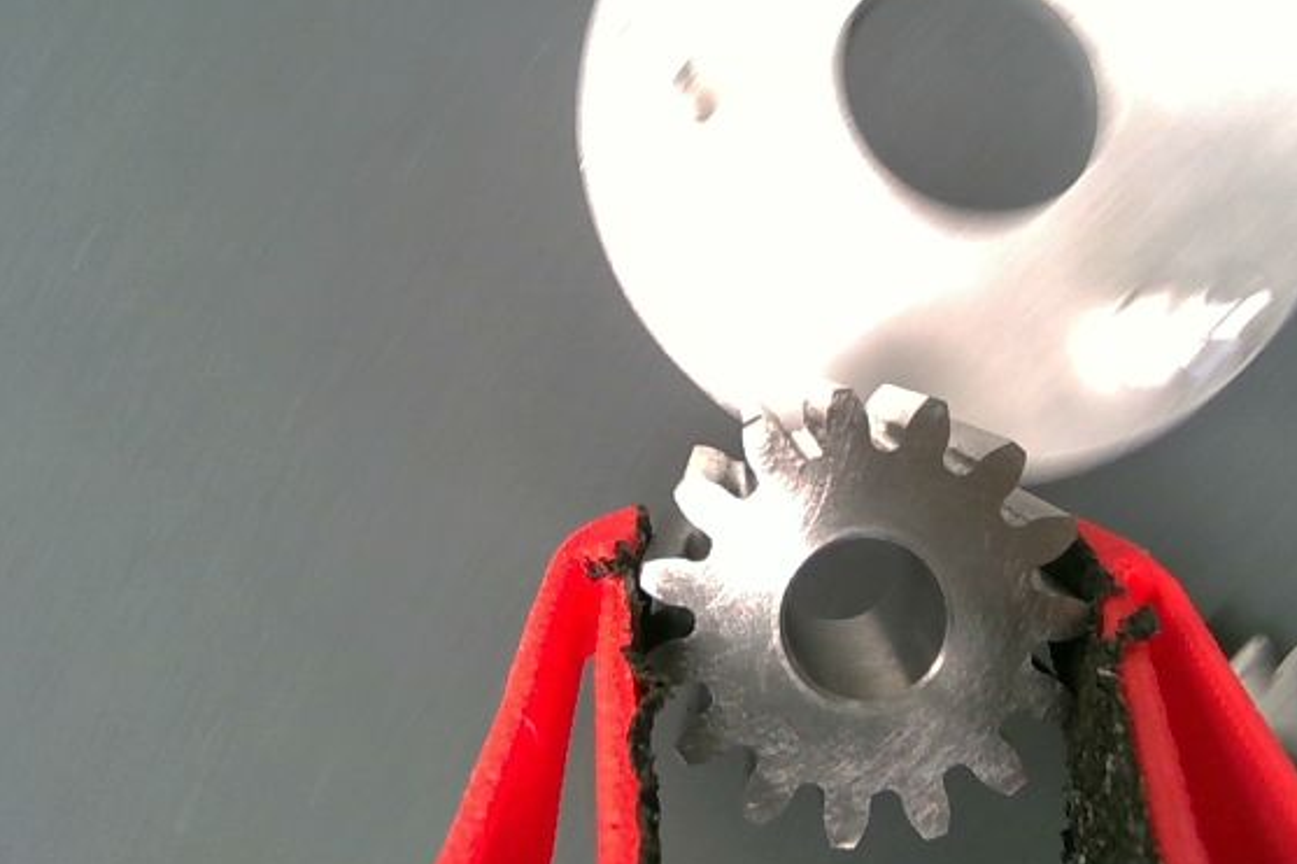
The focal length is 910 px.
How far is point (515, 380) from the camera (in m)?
0.161
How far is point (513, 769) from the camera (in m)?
0.065
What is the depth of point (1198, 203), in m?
0.158
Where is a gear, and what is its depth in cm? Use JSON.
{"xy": [806, 643], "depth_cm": 8.3}
